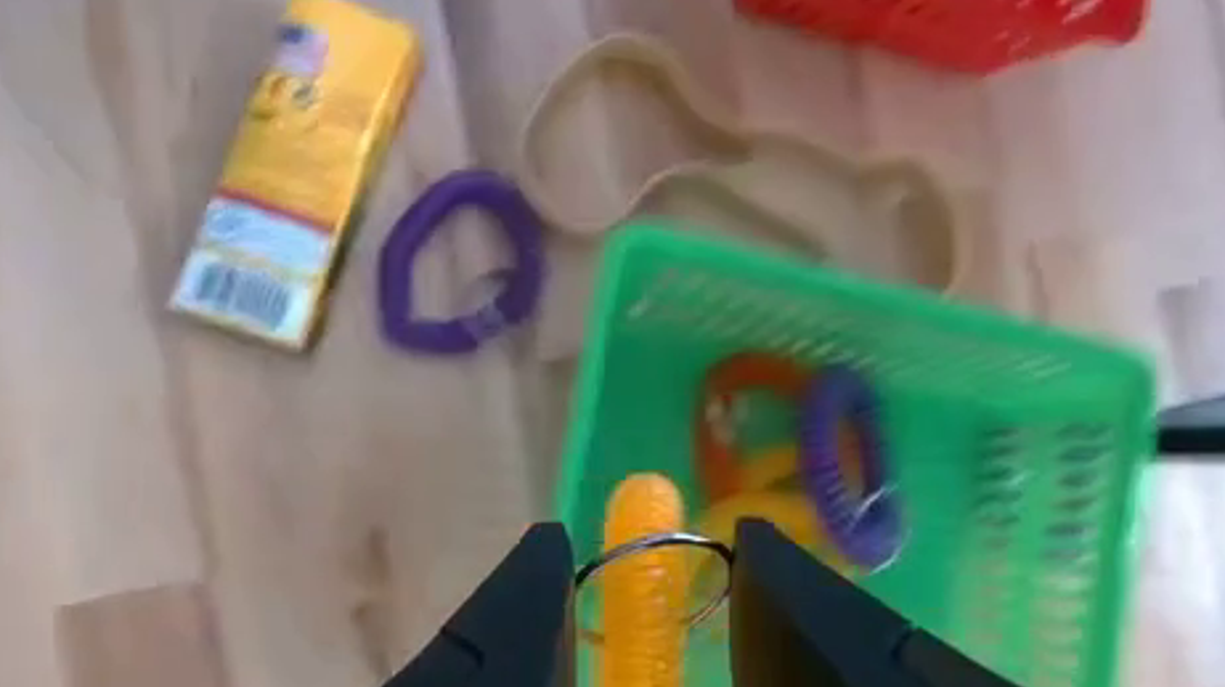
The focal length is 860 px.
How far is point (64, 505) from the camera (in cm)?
23.0
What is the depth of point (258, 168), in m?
0.23
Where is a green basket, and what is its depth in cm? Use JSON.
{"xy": [1019, 401], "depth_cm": 25.3}
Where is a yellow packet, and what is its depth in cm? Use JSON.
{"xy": [324, 112], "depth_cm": 23.3}
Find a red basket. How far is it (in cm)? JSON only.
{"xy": [937, 25], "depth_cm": 25.2}
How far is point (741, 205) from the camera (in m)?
0.27
